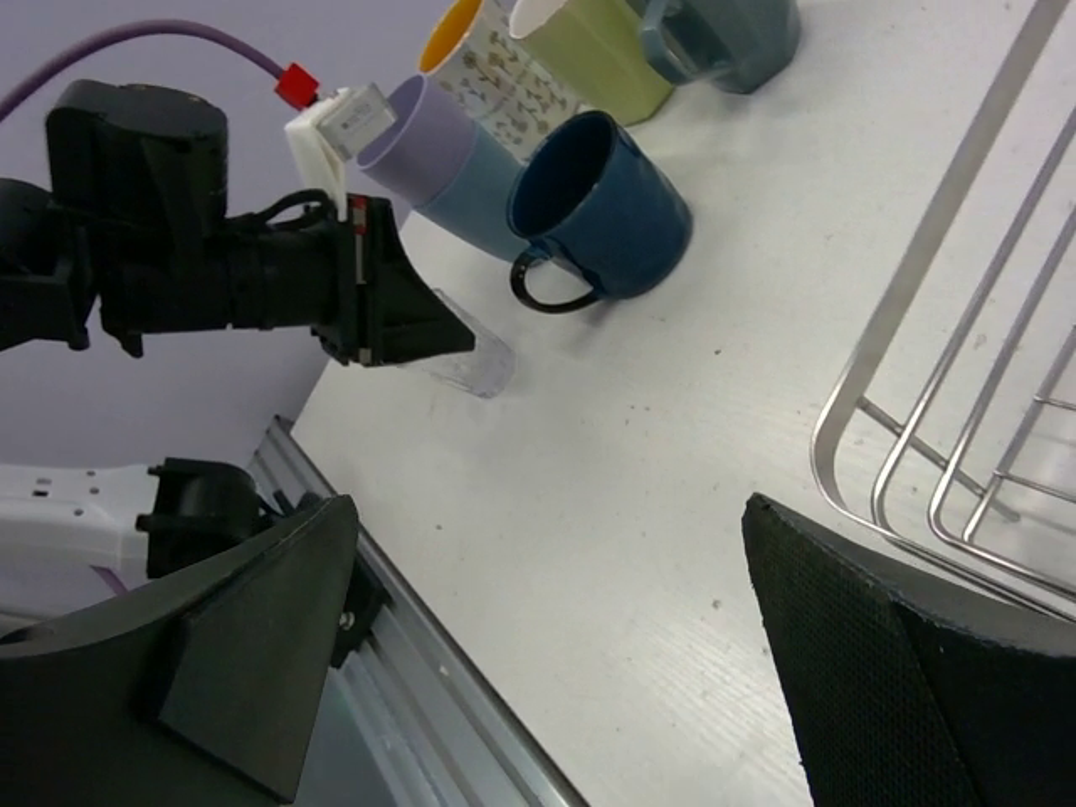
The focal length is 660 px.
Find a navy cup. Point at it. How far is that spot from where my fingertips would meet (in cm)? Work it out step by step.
Where the fingertips would meet: at (545, 493), depth ≈ 14.9 cm
Navy cup: at (596, 209), depth ≈ 36.8 cm
Forward = object depth - fingertip depth = 36.8 - 14.9 = 21.9 cm
Right of the fingertips ≈ 2.6 cm
Down from the fingertips ≈ -13.2 cm
Total distance = √(forward² + right² + down²) = √(21.9² + 2.6² + (-13.2)²) = 25.7 cm
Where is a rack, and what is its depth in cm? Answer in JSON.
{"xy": [954, 516], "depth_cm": 25.4}
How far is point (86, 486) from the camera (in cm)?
44.5
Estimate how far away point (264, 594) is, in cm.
10.0
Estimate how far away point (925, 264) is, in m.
0.189
